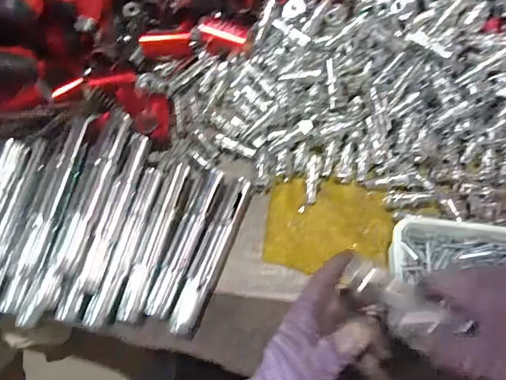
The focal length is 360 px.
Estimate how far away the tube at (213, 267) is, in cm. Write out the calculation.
Opposite edges: (244, 179), (176, 335)
Actual size ≈ 18.1 cm
Size in the image = √((244 − 176)² + (335 − 179)²) = 170 px
Distance from the camera = focal length × actual size ÷ size in the image = 360 × 18.1 ÷ 170 = 38.3 cm
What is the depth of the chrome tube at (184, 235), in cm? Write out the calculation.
Opposite edges: (213, 171), (155, 318)
Actual size ≈ 17.1 cm
Size in the image = √((213 − 155)² + (318 − 171)²) = 158 px
Distance from the camera = focal length × actual size ÷ size in the image = 360 × 17.1 ÷ 158 = 39.0 cm
